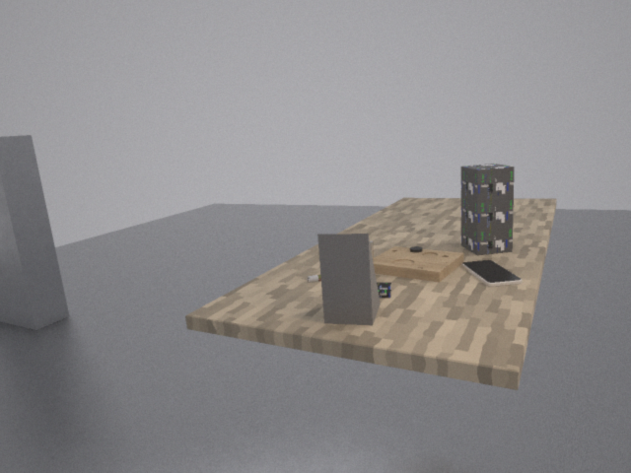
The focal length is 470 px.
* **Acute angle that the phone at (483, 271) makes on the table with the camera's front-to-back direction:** 4°
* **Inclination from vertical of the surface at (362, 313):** 0°
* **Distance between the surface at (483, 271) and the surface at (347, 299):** 36.5 cm
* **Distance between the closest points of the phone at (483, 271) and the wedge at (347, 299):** 22.6 cm
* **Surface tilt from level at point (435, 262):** 1°
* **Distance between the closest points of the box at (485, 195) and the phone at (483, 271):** 6.2 cm
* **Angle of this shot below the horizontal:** 13°
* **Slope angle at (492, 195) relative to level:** 90°
